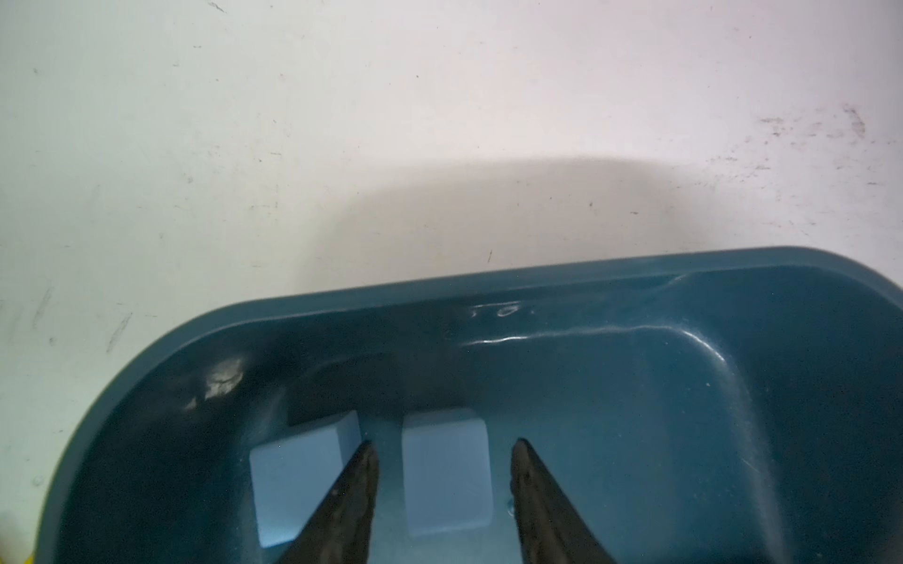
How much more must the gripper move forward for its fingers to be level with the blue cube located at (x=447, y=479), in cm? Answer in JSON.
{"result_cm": 0.5}

